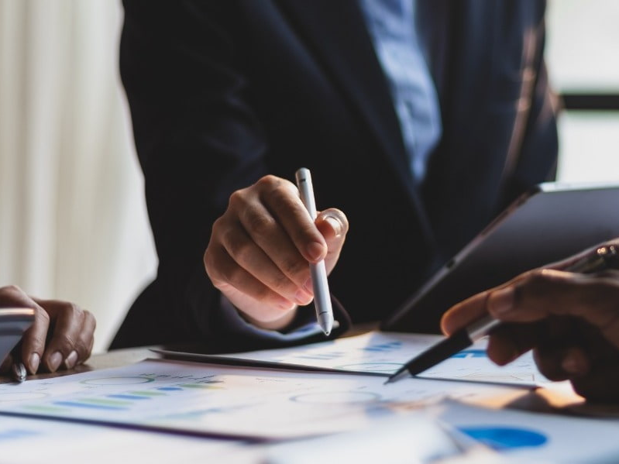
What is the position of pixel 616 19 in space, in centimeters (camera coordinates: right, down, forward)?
(72, -50, 267)

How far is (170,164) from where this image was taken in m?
1.42

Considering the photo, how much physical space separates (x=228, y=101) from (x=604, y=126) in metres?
1.45

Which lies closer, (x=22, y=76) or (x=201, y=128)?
(x=201, y=128)

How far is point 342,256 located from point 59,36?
4.03 ft

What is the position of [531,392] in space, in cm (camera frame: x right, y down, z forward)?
(15, 11, 76)

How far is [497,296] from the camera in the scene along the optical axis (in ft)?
2.36

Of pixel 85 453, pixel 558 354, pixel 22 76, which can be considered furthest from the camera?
pixel 22 76

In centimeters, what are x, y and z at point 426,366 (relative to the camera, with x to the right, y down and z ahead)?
(8, 9, 80)

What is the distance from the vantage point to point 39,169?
2.60 m

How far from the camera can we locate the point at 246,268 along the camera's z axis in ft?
3.54

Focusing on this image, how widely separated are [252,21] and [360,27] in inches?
6.5

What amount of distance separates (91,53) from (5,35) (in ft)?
0.60

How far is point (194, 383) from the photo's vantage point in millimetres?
876

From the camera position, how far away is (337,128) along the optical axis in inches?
63.3

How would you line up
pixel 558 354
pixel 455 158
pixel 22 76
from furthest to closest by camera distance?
pixel 22 76 → pixel 455 158 → pixel 558 354

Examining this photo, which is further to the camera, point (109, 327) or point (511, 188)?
point (109, 327)

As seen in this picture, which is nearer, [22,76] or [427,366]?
[427,366]

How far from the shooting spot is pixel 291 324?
127 centimetres

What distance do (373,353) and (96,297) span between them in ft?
5.83

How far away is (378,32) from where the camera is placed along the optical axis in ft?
5.69

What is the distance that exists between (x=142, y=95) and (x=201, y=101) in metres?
0.10

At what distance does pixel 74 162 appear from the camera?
2.68 metres
